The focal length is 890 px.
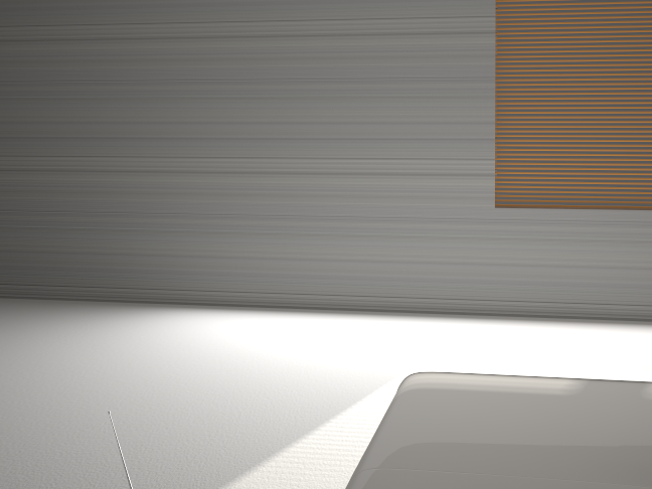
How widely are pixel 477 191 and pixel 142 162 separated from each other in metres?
2.19

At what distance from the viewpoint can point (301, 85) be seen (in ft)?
18.3

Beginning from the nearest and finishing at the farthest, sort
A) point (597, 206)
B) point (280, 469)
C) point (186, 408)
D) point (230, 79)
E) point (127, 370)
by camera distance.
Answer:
1. point (280, 469)
2. point (186, 408)
3. point (127, 370)
4. point (597, 206)
5. point (230, 79)

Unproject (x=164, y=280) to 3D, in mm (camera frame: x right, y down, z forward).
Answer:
(-1051, 225, 5966)

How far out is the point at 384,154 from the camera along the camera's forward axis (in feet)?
18.1

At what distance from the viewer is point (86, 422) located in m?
3.70

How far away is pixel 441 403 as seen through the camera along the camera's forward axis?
2159 millimetres

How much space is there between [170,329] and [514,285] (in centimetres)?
206

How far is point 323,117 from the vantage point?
557cm

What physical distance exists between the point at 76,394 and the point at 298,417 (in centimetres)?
104

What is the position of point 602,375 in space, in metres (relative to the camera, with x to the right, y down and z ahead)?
(1.30, 0.61, 4.18)

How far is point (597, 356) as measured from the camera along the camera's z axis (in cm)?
451

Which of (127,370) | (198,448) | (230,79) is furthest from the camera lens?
(230,79)

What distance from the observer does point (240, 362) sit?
14.9 ft

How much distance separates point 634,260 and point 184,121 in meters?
2.95

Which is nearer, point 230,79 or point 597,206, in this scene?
point 597,206

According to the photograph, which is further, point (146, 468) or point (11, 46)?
point (11, 46)

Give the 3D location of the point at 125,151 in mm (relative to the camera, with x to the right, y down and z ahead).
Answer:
(-1314, -616, 5910)

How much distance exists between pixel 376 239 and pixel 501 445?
374cm

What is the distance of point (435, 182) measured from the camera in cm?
546

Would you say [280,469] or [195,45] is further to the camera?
[195,45]

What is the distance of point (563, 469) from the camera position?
175cm

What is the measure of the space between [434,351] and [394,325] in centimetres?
63
